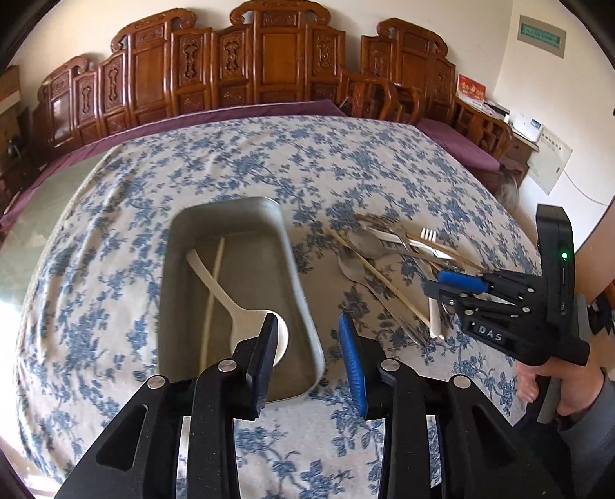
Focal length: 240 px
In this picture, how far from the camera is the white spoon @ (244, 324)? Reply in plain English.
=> Close to 0.208 metres.
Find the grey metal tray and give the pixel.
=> (262, 271)
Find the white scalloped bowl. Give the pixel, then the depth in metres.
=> I can't spot any white scalloped bowl.
